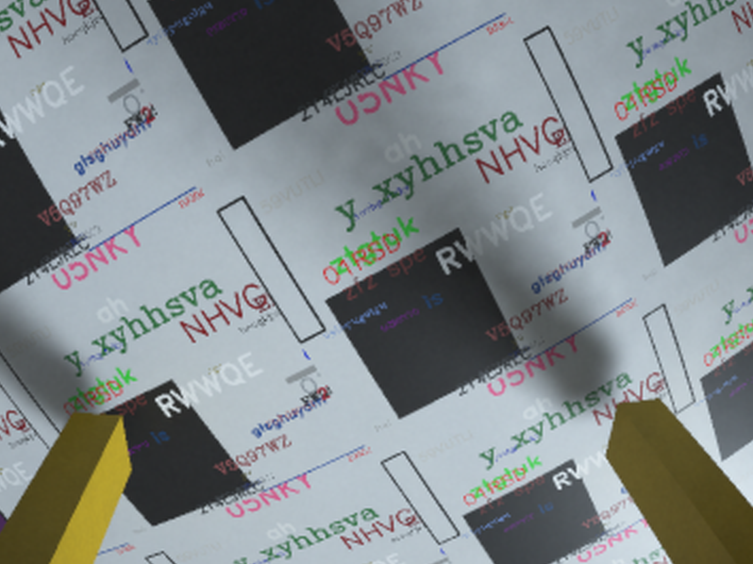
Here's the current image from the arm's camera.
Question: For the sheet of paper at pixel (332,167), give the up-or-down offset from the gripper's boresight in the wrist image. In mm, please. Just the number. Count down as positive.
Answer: -53

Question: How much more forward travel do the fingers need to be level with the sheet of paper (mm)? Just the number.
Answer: 6

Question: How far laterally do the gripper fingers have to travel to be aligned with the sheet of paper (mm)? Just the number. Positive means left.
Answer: +8

